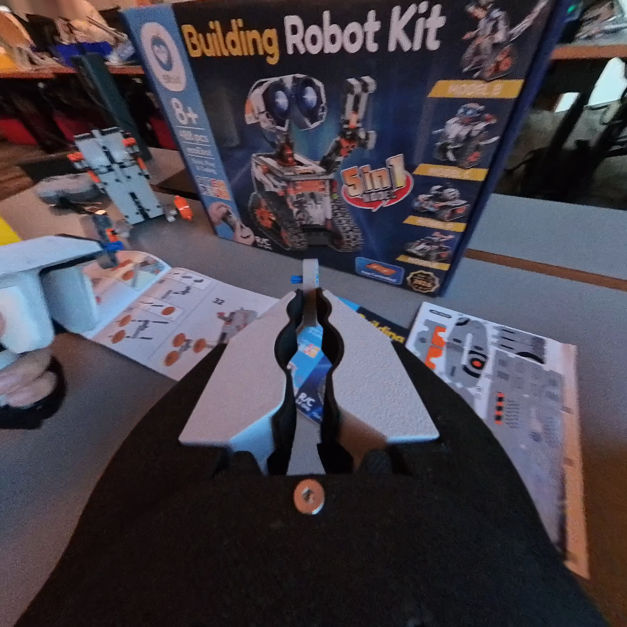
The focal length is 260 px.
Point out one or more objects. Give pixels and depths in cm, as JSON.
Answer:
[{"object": "open instruction booklet", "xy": [176, 319], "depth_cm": 28.9}, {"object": "light grey flat beam", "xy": [310, 275], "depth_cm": 15.1}, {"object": "sticker sheet", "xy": [492, 373], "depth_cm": 22.4}, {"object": "large robot kit box", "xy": [339, 136], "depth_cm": 20.9}]

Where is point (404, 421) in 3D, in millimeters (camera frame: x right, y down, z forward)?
(24, 28, 68)

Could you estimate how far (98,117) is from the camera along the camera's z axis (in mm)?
2796

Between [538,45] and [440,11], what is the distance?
54mm

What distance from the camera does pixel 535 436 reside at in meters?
0.19

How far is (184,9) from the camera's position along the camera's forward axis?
0.20 meters

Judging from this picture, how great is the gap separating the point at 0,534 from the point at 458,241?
1.322ft

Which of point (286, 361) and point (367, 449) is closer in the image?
point (367, 449)

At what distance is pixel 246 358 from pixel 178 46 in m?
0.29

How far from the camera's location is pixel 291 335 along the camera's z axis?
10.6 centimetres

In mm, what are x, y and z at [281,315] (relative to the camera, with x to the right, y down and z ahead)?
(-14, 1, 110)

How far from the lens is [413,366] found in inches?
3.34

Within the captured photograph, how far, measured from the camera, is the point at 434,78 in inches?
6.32

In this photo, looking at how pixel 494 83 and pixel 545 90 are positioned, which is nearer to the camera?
pixel 494 83

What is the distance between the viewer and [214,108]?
24.4 cm

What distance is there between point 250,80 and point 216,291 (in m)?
0.20

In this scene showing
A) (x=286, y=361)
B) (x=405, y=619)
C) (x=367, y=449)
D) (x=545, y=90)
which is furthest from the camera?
(x=545, y=90)

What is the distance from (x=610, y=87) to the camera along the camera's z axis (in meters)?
2.07
